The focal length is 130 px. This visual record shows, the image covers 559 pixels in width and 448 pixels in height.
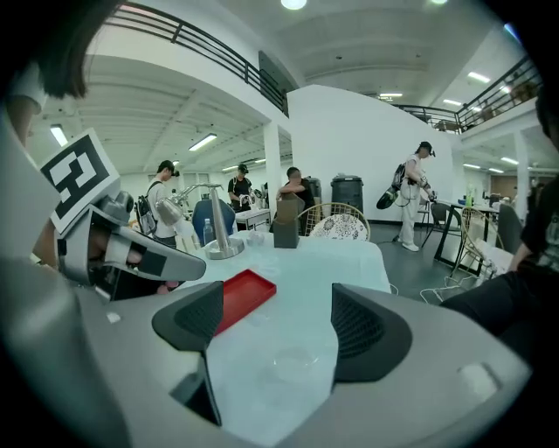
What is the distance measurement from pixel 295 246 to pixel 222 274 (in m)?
0.243

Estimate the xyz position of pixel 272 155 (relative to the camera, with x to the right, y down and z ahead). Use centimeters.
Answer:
(-10.4, -131.0, 249.6)

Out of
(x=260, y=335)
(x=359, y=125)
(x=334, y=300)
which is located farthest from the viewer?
(x=359, y=125)

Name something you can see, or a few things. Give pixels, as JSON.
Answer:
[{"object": "clear cup", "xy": [292, 358]}]

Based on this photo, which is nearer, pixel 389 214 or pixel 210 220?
pixel 210 220

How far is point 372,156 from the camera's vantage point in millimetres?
2152

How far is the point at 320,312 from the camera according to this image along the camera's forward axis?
187 mm

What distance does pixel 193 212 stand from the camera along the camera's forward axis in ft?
3.576

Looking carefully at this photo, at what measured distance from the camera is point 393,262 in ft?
4.098

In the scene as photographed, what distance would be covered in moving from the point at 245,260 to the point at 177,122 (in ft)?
9.776

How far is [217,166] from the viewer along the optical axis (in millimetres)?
4452

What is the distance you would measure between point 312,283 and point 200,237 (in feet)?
3.671

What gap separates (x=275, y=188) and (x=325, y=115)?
6.724 feet

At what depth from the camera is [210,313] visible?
0.069m

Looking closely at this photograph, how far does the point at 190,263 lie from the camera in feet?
0.380

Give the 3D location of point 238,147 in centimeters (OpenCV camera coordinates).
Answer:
(-127.9, -238.4, 390.2)

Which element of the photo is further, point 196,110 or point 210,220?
point 196,110

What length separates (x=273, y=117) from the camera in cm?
234.2
